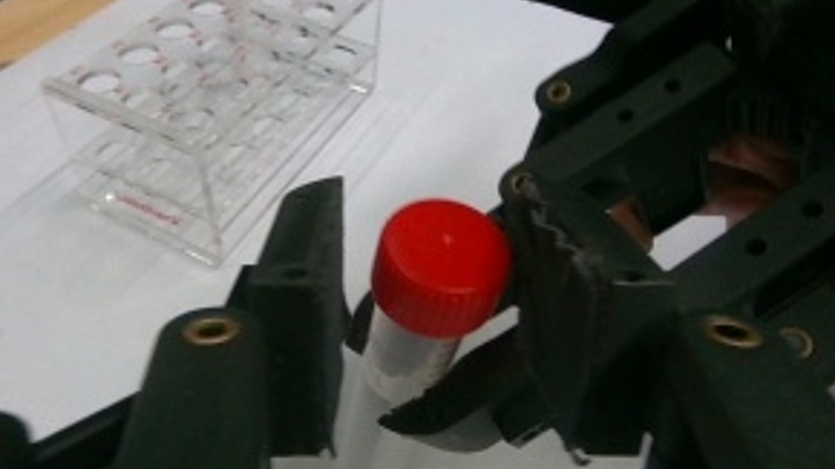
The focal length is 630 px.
| the red cap at x=444, y=248 width estimate | 2 cm. |
